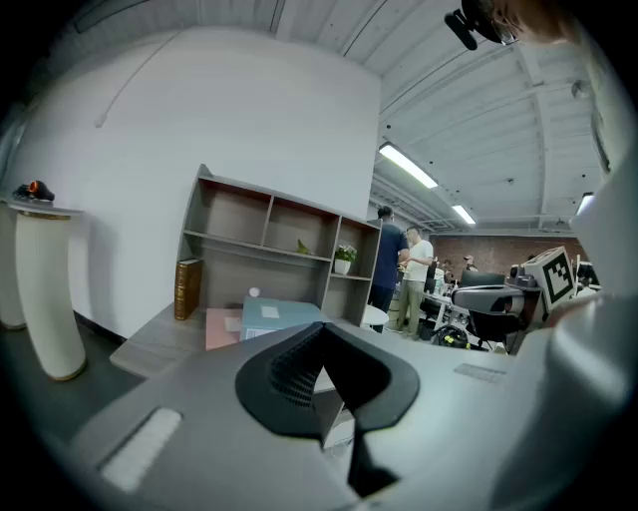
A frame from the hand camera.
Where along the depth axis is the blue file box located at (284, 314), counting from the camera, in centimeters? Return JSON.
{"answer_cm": 50.5}

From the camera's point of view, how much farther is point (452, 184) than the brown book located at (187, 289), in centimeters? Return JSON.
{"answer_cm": 181.7}

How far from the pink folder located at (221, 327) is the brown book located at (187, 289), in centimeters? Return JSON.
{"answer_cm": 21.2}

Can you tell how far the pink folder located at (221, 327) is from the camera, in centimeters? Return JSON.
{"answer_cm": 40.5}

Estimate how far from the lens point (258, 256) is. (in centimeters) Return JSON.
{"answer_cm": 65.8}

